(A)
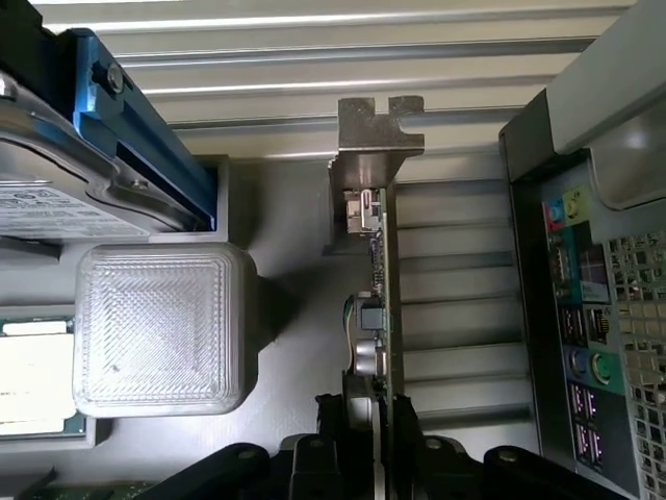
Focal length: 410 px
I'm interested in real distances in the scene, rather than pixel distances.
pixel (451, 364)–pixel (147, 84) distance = 22cm
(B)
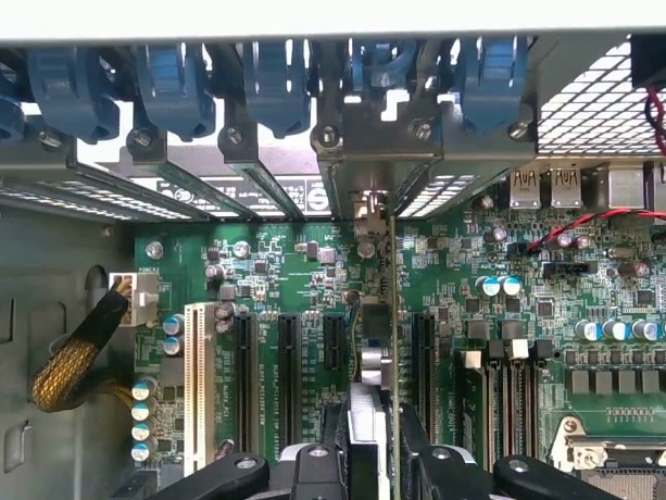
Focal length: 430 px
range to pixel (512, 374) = 19cm
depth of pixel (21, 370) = 14cm
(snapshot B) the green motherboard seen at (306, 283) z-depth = 20cm
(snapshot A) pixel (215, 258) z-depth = 7cm
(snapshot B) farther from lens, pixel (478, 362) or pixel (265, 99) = pixel (478, 362)
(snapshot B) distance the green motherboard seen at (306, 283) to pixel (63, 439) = 11cm
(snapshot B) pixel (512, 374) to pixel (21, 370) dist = 19cm
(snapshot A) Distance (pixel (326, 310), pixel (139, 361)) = 14cm
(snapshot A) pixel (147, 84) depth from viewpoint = 22cm
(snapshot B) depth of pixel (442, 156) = 9cm
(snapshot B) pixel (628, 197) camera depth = 17cm
